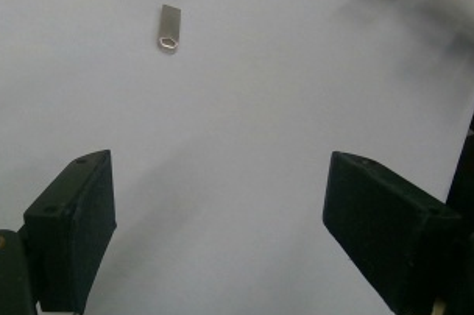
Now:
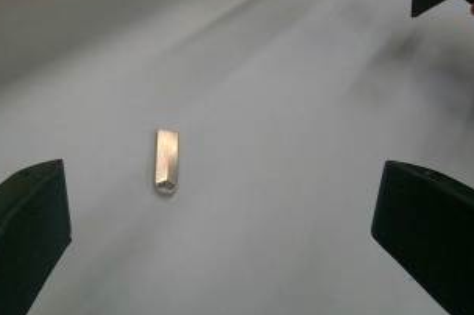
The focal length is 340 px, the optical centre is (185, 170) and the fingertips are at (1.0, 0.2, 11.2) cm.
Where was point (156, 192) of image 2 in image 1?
[160, 48]
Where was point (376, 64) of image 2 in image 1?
out of view
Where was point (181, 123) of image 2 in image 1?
[184, 6]
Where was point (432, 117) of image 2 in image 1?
[412, 46]
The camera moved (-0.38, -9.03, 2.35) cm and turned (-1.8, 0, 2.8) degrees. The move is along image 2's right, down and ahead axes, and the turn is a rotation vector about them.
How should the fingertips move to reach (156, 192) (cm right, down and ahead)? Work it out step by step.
Match in image 1: (160, 48)
Lens distortion: small
Without the rotation = (160, 48) rotated by (1.8, 0, -2.8) degrees = (153, 37)
Shift in y = 37 - 192 = -155 px
Pixels from centre = 37 - 170 = -133 px
Depth = (focal length × move down - pixels from centre × move ahead) / shift = (340 × (-9.03) - (-133) × 2.35) / (-155) = (-3070.2 - (-312.55)) / (-155) = -2757.65 / (-155) = 17.8 cm
Right of the camera = (x - centre x) × depth / focal length = (156 - 185) × 17.8 / 340 = -1.5 cm
Down from the camera = (y - centre y) × depth / focal length = (192 - 170) × 17.8 / 340 = 1.2 cm
Offset = (right, down, depth) - fingertips = (-1.5, 1.2, 17.8) - (1.0, 0.2, 11.2) = (-2.5, 1.0, 6.6) cm
If I closed now, would that point be between the fingertips? no
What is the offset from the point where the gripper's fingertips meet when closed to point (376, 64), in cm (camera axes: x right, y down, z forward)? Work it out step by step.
Match in image 1: out of view, so can't triangulate
Depth ≈ 29.1 cm
Right of the camera ≈ 16.5 cm
Down from the camera ≈ -9.1 cm
Offset = (right, down, depth) - fingertips = (16.5, -9.1, 29.1) - (1.0, 0.2, 11.2) = (15.5, -9.3, 17.9) cm
If I closed now, would that point be between the fingertips? no
